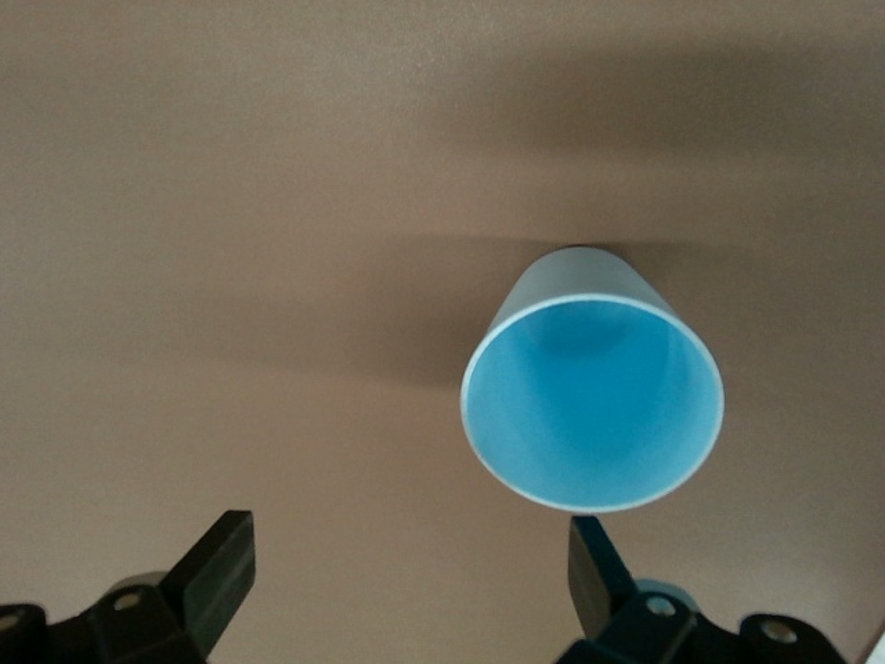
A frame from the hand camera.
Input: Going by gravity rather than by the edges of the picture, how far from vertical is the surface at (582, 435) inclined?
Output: 9°.
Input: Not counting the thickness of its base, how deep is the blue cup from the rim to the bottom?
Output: 8.1 centimeters.
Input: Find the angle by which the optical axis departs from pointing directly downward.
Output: 27°.
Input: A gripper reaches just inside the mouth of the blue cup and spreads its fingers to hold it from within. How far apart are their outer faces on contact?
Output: 7.3 centimeters.
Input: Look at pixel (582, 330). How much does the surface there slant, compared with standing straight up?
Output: 88°.
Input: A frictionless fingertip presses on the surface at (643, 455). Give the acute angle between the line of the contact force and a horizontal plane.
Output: 7°.
